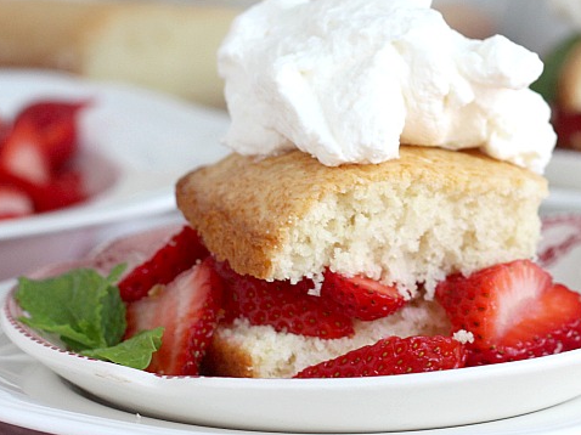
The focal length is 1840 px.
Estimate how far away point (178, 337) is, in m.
0.421
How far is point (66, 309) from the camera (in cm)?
43.4
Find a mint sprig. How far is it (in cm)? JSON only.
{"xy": [86, 316], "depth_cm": 43.2}
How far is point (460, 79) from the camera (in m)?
0.444
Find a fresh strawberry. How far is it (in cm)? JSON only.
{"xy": [393, 359], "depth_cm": 39.9}
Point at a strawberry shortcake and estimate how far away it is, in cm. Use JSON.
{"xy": [362, 201], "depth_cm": 42.8}
